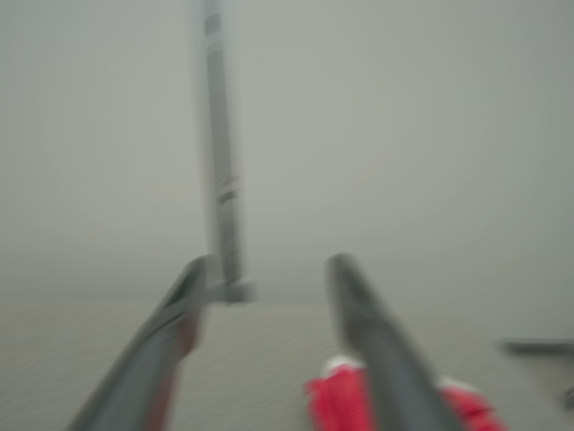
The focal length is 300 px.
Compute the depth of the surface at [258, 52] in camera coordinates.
Approx. 56.4 centimeters.
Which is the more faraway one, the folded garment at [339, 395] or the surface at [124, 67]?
The surface at [124, 67].
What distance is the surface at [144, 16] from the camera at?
Approx. 53.1 centimeters.
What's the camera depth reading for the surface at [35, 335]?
Approx. 35.1 centimeters.
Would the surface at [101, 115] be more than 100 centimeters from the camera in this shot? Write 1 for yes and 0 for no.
0
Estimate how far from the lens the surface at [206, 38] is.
Approx. 55.3 centimeters.
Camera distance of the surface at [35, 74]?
Approx. 54.8 centimeters.
